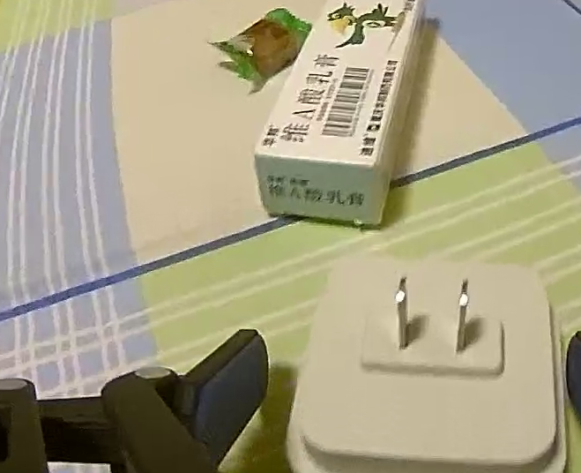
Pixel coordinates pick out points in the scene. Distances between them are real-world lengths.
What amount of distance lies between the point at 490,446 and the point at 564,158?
5.40 inches

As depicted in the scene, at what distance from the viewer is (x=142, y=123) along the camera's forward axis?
0.259 m

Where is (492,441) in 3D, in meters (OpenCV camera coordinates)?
(0.037, 0.039, 0.116)

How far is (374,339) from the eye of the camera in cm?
13.4

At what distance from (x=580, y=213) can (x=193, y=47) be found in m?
0.187

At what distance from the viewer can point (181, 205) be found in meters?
0.225

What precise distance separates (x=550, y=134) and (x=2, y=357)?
20.5cm

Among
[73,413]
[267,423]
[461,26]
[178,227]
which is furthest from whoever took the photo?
[461,26]

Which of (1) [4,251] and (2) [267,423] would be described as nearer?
(2) [267,423]

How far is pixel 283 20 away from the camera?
272 mm

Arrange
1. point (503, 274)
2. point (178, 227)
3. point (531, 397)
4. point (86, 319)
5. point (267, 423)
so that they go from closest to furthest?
1. point (531, 397)
2. point (503, 274)
3. point (267, 423)
4. point (86, 319)
5. point (178, 227)

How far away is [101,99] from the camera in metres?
0.274

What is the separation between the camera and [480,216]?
0.677 ft

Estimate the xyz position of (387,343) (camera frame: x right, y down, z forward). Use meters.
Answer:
(0.019, 0.022, 0.132)

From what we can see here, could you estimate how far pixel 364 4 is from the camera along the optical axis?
252mm

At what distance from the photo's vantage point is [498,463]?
11.3 cm

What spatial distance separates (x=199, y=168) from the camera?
0.778 feet

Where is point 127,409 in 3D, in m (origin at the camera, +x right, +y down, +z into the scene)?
(-0.025, 0.026, 0.095)

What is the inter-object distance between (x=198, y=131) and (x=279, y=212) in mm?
59

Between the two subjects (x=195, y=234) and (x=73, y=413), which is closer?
(x=73, y=413)

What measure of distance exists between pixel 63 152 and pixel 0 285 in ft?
0.219

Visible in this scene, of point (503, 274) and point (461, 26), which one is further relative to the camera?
point (461, 26)

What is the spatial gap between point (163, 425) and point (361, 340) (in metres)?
0.057
